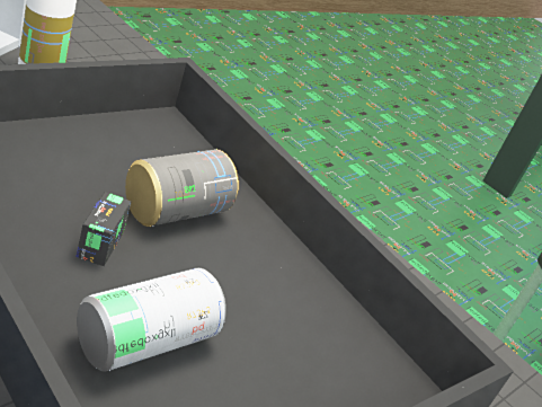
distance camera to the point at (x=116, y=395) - 64.6 cm.
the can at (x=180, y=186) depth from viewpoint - 80.9 cm.
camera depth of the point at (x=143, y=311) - 64.5 cm.
